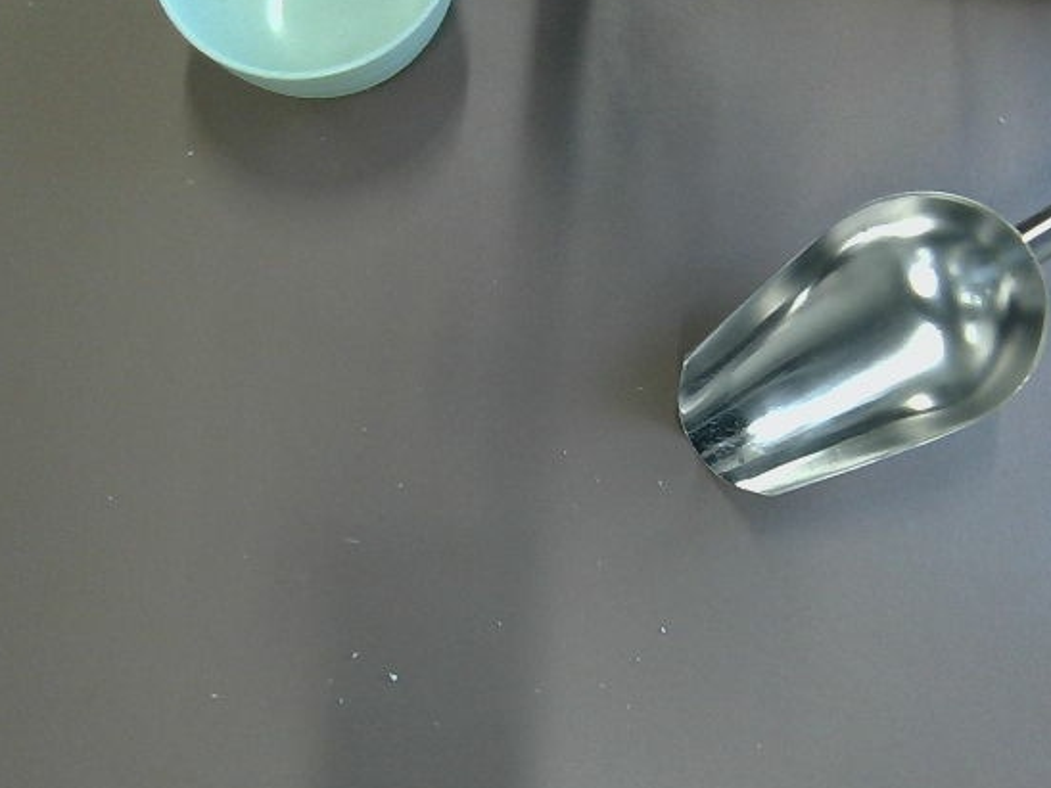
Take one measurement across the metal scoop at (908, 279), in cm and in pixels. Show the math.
Real size ≈ 9.6 cm
Endpoints: (865, 206), (988, 411)
Apparent size = sqrt((988 - 865)^2 + (411 - 206)^2) = 239 px
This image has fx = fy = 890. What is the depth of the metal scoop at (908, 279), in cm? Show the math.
Distance = focal length * real size / apparent size = 890 * 9.6 / 239 = 35.7 cm
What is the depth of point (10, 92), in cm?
42.9
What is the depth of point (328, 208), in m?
0.41
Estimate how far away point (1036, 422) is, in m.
0.38
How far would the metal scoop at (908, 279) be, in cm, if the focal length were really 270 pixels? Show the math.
Distance = focal length * real size / apparent size = 270 * 9.6 / 239 = 10.8 cm
